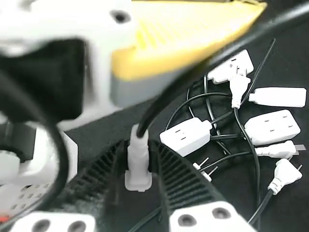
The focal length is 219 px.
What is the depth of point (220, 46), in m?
0.070
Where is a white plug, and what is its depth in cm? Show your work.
Position in the image: (137, 169)
Opposite edges: (127, 158), (148, 158)
Size in pixels = 148 − 127 = 21 px
True size ≈ 1.2 cm
Distance = focal length × true size / size in pixels = 219 × 1.2 / 21 = 12.5 cm
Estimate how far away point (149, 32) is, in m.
0.063
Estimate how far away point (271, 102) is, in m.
0.246
